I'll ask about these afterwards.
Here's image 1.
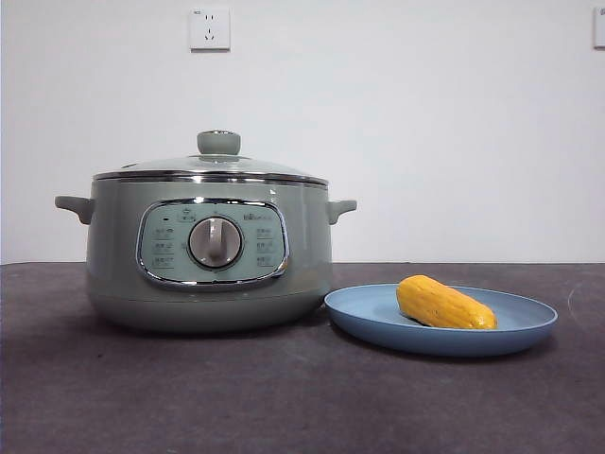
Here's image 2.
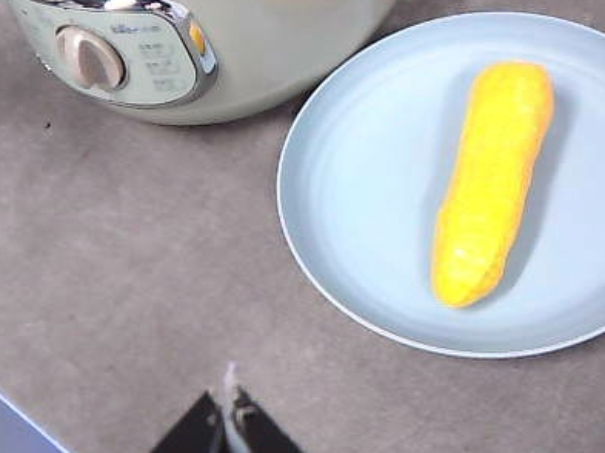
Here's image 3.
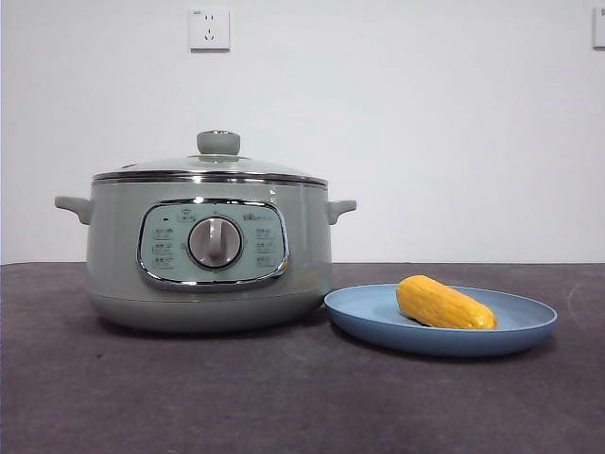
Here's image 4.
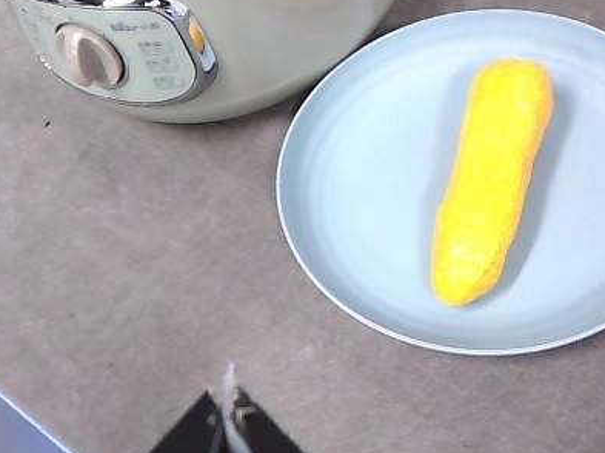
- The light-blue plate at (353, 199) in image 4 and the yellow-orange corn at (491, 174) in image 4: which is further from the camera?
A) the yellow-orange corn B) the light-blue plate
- B) the light-blue plate
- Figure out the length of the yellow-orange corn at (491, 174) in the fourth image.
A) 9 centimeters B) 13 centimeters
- B) 13 centimeters
